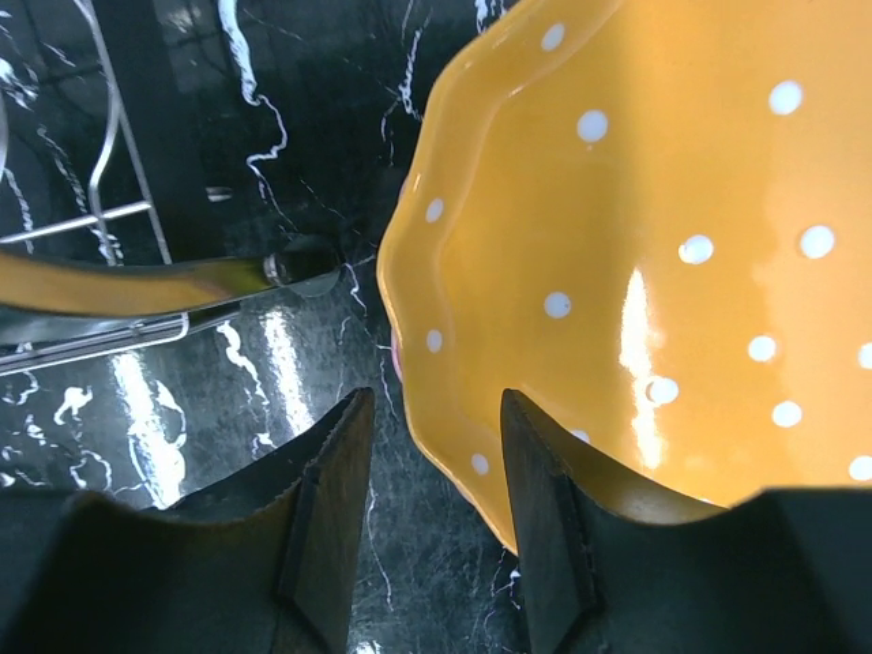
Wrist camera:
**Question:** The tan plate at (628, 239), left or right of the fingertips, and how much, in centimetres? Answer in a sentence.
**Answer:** The left-right offset of the tan plate at (628, 239) with respect to the end effector is 5.4 centimetres right.

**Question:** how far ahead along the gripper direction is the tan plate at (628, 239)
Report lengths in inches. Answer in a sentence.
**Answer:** To be level with the tan plate at (628, 239), the gripper must still advance 1.4 inches.

